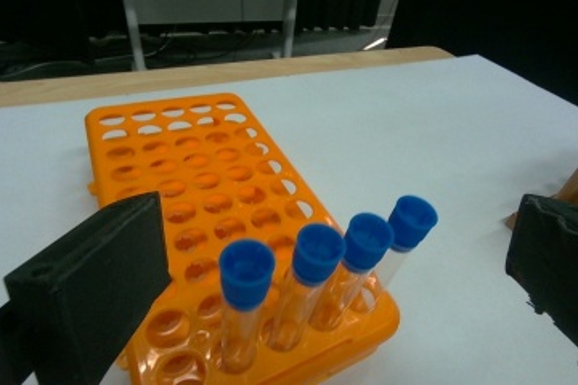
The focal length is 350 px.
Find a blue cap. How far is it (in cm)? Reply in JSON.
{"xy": [248, 260], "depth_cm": 10.4}
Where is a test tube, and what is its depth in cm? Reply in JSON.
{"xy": [321, 246], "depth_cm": 11.6}
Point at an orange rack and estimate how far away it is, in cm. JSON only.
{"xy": [188, 148], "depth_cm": 25.1}
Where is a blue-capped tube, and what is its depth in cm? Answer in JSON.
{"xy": [368, 236], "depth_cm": 12.2}
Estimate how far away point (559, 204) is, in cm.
7.5
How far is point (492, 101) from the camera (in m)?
0.501
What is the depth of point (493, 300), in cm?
24.9
